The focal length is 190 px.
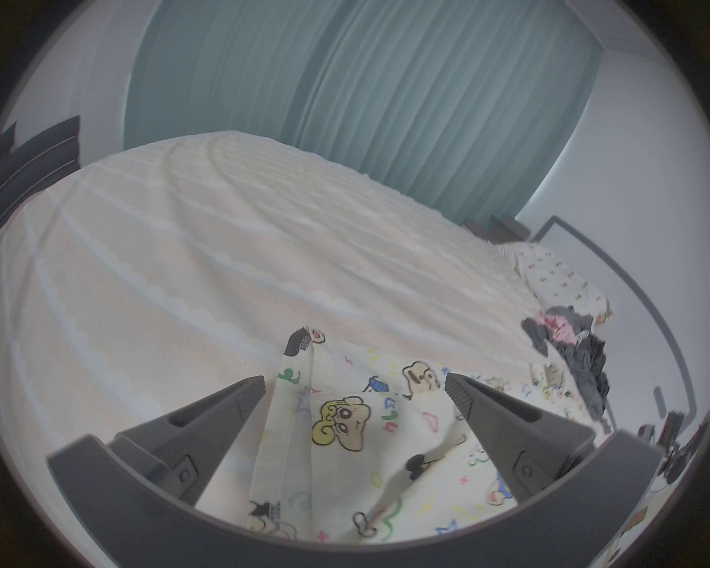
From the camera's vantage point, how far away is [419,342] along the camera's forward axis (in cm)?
20.7

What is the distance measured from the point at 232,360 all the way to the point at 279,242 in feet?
0.522

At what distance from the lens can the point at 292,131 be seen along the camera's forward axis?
36.11 inches

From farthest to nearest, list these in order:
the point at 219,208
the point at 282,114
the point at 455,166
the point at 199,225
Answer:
the point at 455,166 > the point at 282,114 > the point at 219,208 > the point at 199,225

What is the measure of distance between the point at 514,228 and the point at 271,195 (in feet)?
5.264

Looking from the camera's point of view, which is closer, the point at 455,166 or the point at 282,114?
the point at 282,114

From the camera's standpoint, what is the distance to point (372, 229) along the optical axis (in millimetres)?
388

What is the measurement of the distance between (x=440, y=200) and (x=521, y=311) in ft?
3.375

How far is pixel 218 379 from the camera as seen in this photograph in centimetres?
10.6

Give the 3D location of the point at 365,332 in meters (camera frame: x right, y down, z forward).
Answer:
(0.012, 0.049, 0.189)

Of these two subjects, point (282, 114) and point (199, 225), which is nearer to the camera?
point (199, 225)

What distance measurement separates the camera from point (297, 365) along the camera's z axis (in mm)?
136

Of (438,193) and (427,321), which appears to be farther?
(438,193)

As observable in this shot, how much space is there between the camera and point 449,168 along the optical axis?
1060mm

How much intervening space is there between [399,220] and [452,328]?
33.3cm

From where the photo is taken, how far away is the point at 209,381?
0.102 meters

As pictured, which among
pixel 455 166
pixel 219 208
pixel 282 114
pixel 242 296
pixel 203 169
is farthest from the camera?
pixel 455 166

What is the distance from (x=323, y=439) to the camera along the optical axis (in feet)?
0.340

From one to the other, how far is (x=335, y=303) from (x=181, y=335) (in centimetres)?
14.3

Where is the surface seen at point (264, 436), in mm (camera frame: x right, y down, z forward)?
(-55, 95, 93)

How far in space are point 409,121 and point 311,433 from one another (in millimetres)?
1359

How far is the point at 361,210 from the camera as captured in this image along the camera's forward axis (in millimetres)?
438

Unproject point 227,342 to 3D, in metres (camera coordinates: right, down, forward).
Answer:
(-0.096, 0.044, 0.127)
